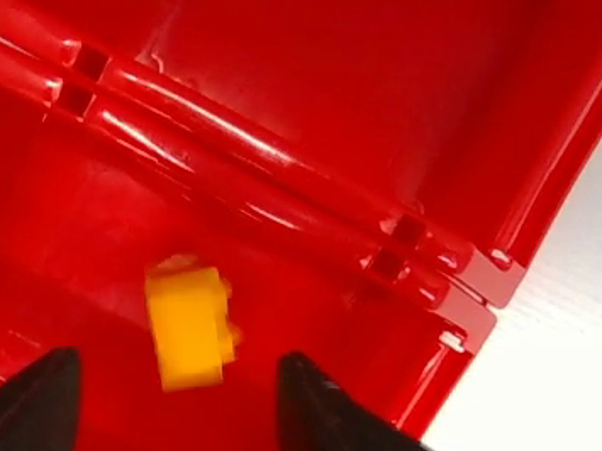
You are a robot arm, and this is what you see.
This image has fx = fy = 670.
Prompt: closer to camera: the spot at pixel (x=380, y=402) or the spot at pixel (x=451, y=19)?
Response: spot at pixel (x=380, y=402)

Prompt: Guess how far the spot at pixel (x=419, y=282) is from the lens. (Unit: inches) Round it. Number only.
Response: 7

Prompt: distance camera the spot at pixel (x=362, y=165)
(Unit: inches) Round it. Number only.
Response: 10

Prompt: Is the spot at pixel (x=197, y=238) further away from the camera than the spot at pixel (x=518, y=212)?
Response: Yes.

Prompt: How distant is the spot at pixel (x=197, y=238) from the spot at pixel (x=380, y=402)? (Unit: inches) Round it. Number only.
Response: 3

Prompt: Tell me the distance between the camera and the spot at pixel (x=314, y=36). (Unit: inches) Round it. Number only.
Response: 9

